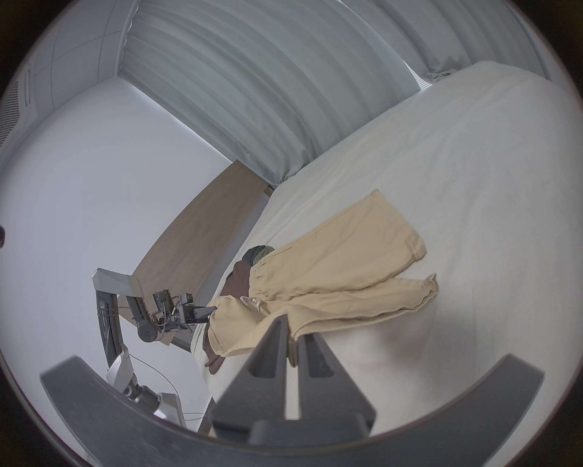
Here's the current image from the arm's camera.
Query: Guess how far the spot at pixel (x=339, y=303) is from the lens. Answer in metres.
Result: Approx. 0.228m
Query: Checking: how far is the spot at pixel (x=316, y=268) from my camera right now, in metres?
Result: Approx. 0.324m
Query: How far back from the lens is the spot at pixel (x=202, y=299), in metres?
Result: Approx. 0.863m
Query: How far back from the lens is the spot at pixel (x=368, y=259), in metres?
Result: Approx. 0.254m
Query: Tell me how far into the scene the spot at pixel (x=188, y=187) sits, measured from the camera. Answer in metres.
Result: Approx. 1.079m
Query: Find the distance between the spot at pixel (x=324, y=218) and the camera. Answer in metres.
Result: Approx. 0.496m
